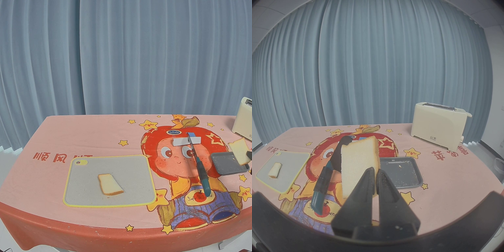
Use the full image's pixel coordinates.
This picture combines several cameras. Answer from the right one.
[request] Can you tell how far the surface at (314,180) is from the camera? A rough figure will do.
[reply] Maybe 19 cm.
[request] Is the held bread at (359,161) further back in the scene than the surface at (444,78)?
[reply] no
[request] distance camera the plate at (402,174)
A rough figure will do.
[reply] It's 22 cm away.
[request] Does the surface at (360,164) lie farther from the camera than the surface at (395,50)?
[reply] no
[request] What is the true 3D distance from the held bread at (359,161) to the plate at (402,174)? A rough figure will do.
[reply] Just about 18 cm.
[request] Which object lies further away from the lens, the surface at (348,121) or the surface at (392,72)?
[reply] It's the surface at (348,121).
[request] depth from camera for the surface at (346,70)
A rough figure will do.
[reply] I'd say 86 cm.
